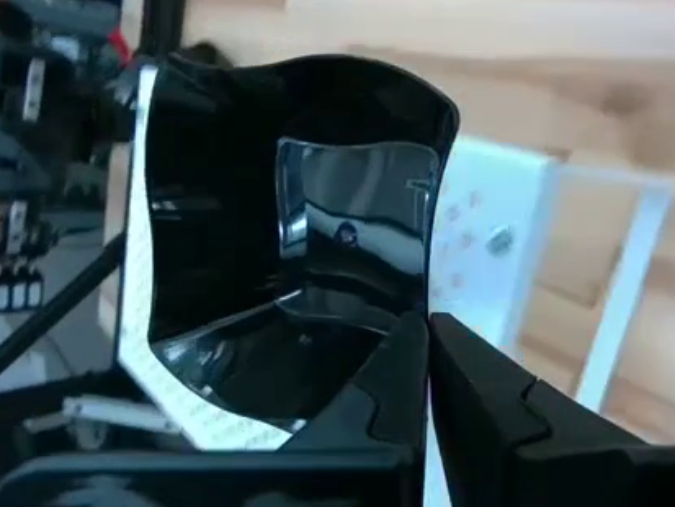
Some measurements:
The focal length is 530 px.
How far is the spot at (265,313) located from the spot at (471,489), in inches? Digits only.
3.7
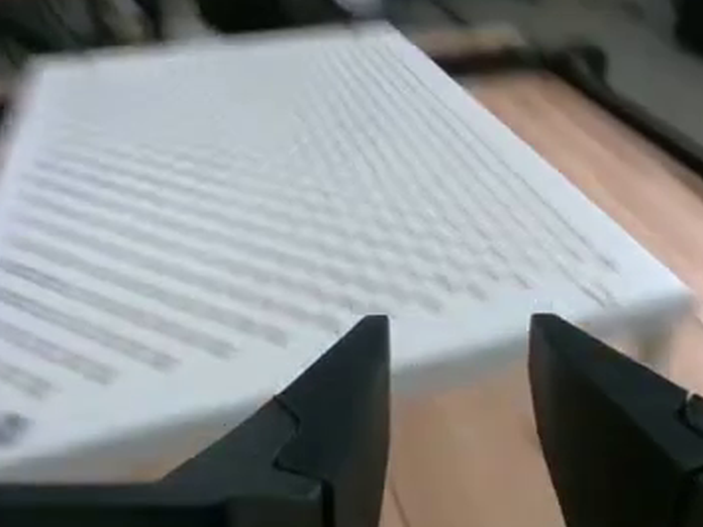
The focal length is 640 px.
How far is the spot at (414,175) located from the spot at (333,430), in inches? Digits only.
8.3
